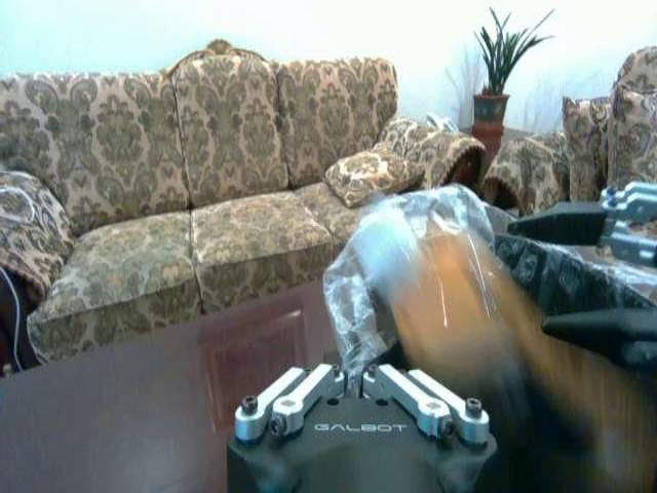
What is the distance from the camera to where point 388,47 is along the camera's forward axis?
230.6 cm

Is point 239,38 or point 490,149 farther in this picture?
point 490,149

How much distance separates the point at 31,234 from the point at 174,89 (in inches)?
30.08

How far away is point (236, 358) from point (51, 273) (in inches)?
35.21

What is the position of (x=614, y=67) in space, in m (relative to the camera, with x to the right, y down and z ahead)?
(2.343, -1.130, 2.750)

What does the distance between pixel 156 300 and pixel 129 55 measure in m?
1.143

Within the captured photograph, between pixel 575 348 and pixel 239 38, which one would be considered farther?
pixel 239 38

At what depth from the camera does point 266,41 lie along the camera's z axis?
6.504 feet

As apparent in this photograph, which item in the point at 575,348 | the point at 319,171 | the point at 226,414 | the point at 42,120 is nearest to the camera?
the point at 575,348

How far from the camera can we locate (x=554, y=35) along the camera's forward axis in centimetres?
272.7

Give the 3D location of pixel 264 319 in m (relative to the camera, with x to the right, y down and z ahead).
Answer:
(-0.180, 0.140, 0.875)

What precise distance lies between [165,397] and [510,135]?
259.1cm

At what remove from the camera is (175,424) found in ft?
2.075

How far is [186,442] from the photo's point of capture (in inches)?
23.75

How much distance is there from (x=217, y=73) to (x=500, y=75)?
1.986 metres

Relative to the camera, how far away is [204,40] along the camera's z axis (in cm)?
185.0

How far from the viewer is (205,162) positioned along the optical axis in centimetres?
170.0

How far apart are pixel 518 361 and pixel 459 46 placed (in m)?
2.736

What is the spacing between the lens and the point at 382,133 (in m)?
2.028

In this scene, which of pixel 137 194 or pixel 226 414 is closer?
pixel 226 414

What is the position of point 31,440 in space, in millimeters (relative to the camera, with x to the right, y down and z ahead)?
(-565, 269, 620)

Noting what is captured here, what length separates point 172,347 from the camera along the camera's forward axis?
80.6cm

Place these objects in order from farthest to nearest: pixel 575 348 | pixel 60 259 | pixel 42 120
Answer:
1. pixel 42 120
2. pixel 60 259
3. pixel 575 348
